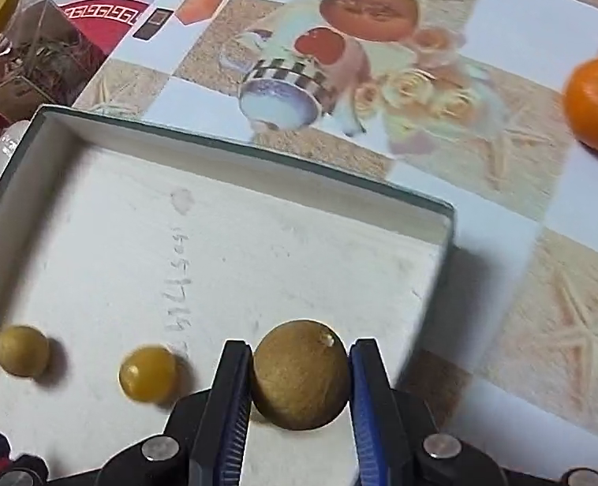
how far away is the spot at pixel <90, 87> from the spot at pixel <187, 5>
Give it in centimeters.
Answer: ~7.8 cm
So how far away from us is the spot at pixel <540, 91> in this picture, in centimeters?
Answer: ~18.9 cm
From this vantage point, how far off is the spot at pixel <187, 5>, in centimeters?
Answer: ~26.5 cm
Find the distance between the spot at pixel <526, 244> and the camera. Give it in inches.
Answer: ~6.8 in
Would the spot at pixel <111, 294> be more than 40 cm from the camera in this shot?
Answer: no
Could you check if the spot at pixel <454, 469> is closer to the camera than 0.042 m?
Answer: no
